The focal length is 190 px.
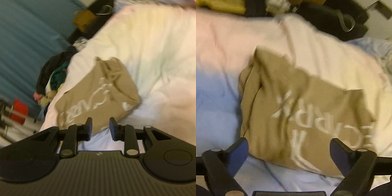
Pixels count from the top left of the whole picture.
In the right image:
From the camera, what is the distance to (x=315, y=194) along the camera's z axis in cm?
6.2

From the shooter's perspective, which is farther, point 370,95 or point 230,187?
point 370,95

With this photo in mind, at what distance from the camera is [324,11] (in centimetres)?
97.7

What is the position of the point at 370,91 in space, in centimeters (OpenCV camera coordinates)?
(25.7, -2.3, 57.8)

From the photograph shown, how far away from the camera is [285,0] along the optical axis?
1.16m

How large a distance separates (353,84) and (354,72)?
0.220 ft

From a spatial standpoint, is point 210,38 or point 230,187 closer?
point 230,187

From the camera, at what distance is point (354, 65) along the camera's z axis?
594 mm

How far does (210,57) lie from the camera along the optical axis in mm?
300

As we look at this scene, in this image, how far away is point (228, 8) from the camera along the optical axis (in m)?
0.80

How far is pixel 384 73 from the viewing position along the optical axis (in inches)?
31.54

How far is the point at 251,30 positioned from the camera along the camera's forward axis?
15.71 inches

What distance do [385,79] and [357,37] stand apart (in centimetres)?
65.4

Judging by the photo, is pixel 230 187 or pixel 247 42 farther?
pixel 247 42

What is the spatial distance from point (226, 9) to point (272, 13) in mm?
296

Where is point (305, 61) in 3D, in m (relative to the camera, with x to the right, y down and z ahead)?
(0.029, -0.089, 0.437)

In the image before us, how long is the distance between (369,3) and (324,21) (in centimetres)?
66.1
